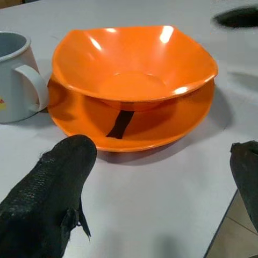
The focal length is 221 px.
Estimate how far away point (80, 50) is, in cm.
29.4
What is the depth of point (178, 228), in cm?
18.2
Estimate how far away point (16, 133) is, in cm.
25.7
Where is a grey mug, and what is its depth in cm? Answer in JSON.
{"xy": [2, 75], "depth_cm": 22.3}
